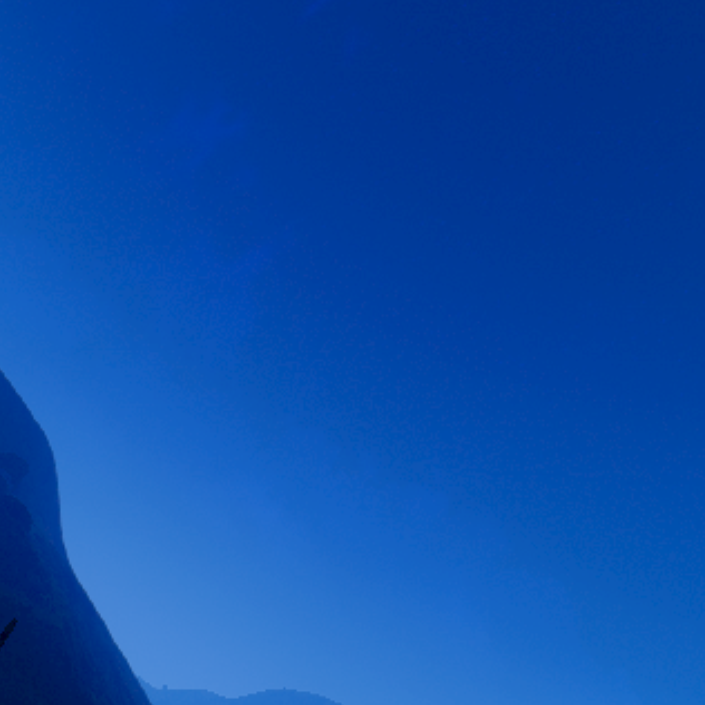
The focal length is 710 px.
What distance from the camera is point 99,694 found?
74131 mm

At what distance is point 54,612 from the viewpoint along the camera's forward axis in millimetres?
73544

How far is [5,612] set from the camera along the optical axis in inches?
2516

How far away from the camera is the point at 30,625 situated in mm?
65973
